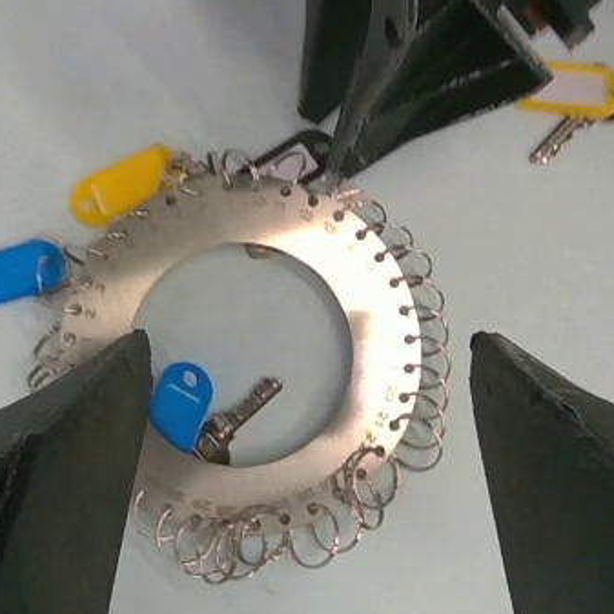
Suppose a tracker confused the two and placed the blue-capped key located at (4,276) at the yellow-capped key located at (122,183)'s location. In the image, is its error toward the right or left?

right

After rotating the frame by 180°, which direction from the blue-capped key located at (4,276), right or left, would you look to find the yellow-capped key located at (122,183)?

left

